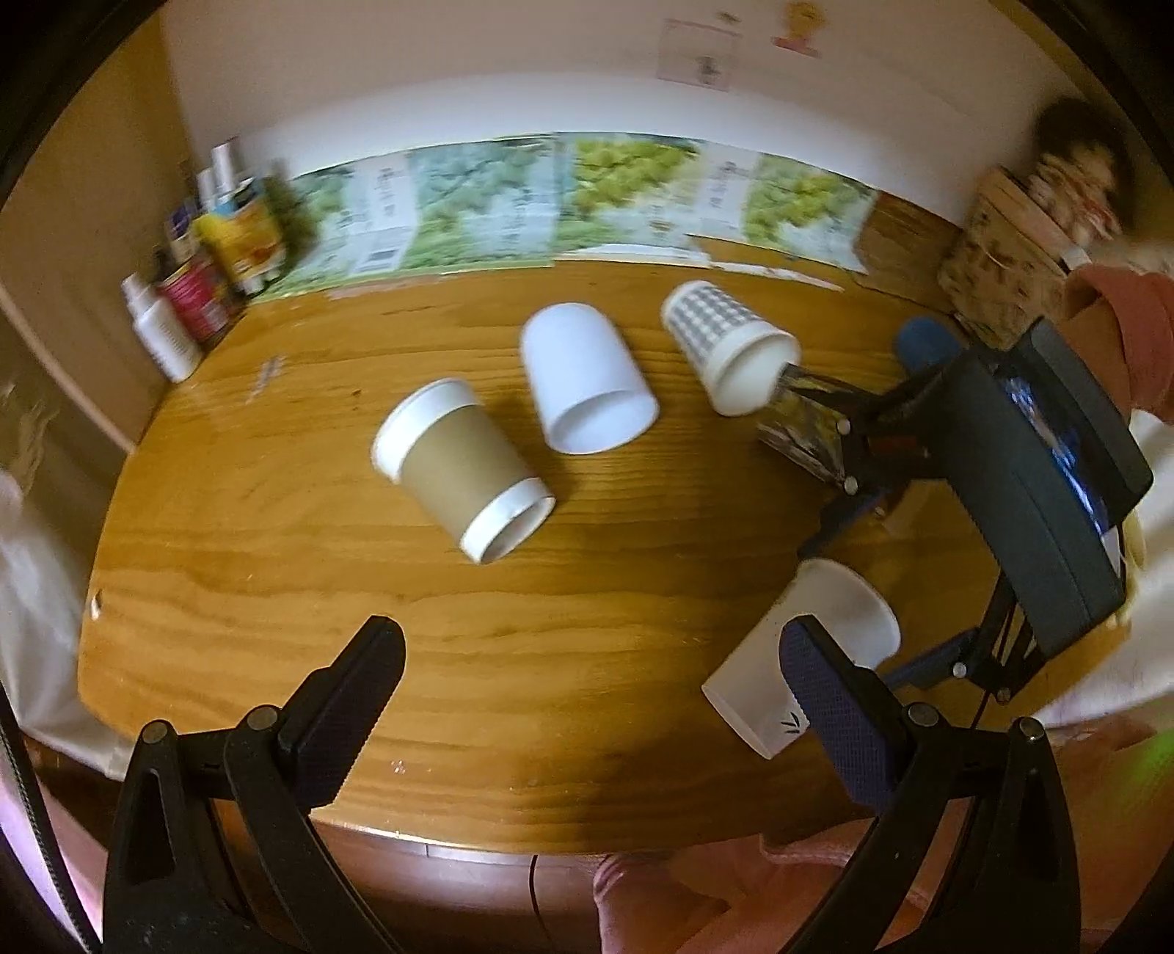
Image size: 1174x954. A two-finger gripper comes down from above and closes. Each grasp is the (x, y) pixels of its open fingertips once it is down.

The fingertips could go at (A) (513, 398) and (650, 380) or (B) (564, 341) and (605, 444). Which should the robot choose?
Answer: A

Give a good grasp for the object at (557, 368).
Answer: [[513, 392], [639, 365]]

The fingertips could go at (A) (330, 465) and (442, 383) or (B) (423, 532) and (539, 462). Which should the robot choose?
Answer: B

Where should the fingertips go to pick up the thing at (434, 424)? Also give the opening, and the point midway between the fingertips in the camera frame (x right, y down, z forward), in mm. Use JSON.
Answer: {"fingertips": [[378, 488], [493, 402]], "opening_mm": 80, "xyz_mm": [-82, -26, 235]}

